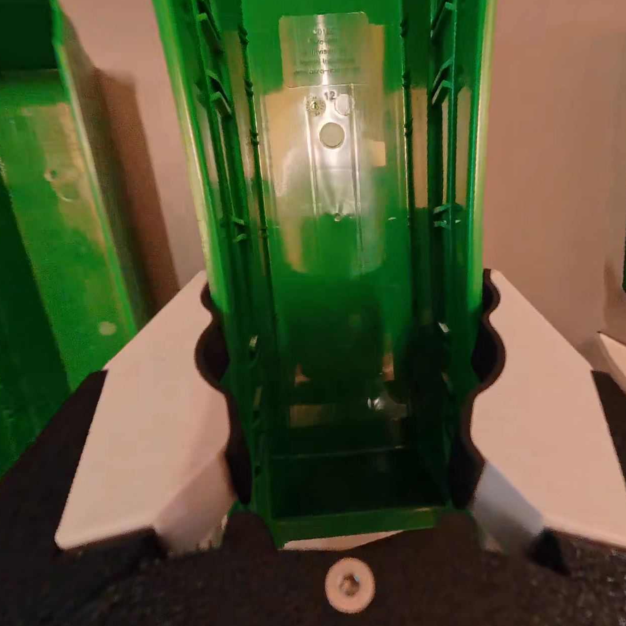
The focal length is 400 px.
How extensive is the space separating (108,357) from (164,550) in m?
0.323

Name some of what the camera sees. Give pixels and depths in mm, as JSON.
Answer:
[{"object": "long green bin", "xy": [341, 140], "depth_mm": 180}]

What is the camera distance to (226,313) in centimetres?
12.2

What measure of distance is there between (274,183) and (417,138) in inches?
2.60

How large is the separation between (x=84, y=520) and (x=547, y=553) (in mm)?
70

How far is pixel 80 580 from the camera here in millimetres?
58

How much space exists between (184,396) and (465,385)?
9.2cm

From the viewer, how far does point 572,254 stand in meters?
0.399

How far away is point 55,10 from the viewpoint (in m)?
0.225

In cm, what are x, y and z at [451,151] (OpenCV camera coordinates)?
(4.7, -5.4, 13.0)

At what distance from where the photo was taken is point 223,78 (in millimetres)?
156

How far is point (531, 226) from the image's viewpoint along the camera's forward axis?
38.7 cm

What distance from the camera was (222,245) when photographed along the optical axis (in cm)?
12.4

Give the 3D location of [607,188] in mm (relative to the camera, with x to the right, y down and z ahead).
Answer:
(309, -131, 390)

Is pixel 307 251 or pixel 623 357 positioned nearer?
pixel 307 251

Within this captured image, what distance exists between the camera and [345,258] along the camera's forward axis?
188 millimetres
